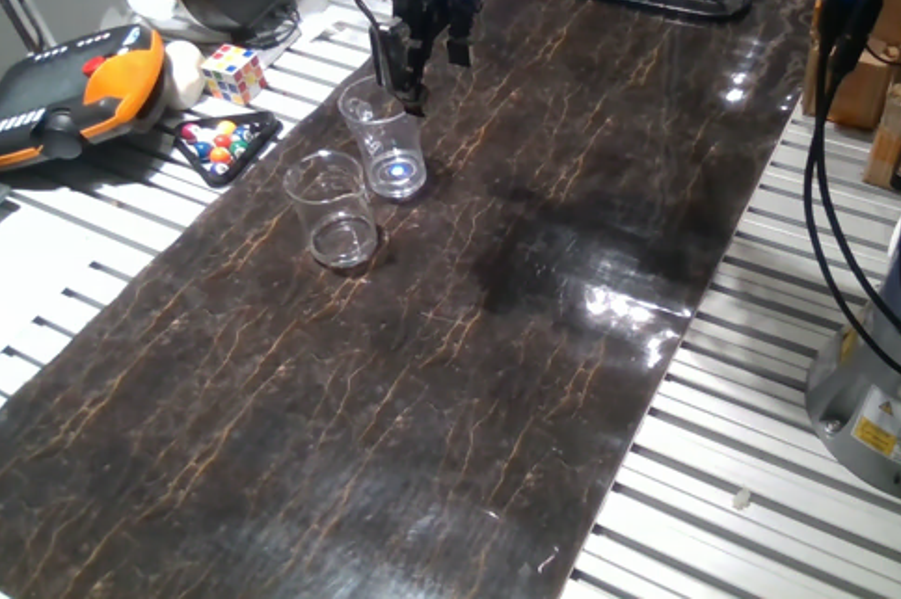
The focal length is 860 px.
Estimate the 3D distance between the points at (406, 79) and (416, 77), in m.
0.009
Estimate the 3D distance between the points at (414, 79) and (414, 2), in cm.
6.7
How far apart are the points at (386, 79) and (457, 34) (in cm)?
11.5
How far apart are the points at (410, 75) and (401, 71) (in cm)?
2.0
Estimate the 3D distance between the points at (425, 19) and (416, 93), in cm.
6.8
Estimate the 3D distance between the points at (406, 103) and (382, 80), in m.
0.038
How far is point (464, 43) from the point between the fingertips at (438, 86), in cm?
5.0
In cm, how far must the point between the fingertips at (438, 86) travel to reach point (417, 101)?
5.2
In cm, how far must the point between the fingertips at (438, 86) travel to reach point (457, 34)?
5.4
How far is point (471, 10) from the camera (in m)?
0.834
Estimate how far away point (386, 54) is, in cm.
73.8
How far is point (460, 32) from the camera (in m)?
0.837
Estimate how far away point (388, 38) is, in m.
0.725
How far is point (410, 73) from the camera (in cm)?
76.8
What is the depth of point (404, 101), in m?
0.791
